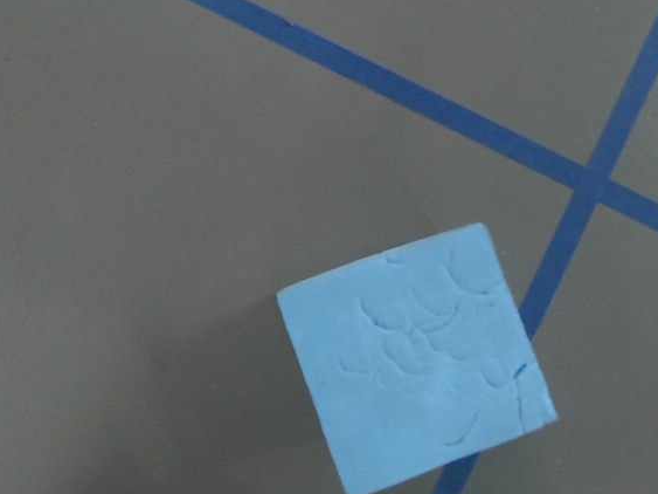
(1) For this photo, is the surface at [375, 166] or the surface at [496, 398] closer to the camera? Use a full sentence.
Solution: In the comparison between the surface at [375, 166] and the surface at [496, 398], the closer to the camera is the surface at [496, 398].
